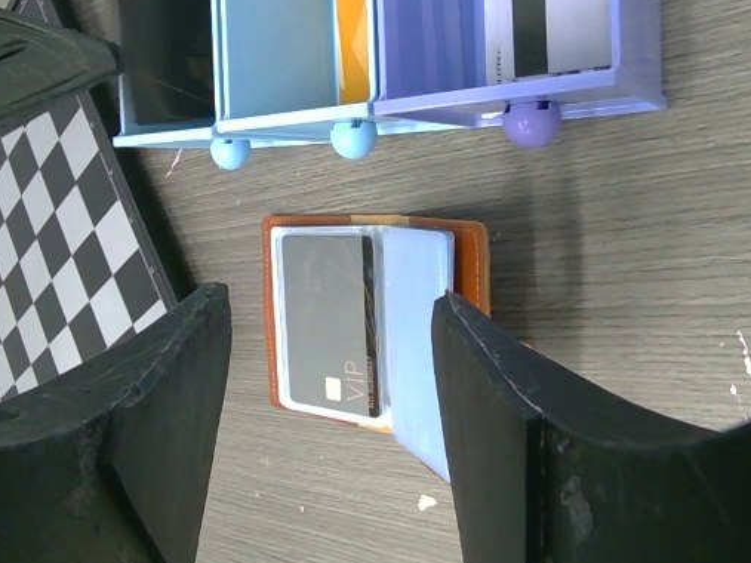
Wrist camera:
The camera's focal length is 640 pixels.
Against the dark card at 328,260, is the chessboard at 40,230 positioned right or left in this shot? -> left
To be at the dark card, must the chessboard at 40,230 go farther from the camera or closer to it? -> closer
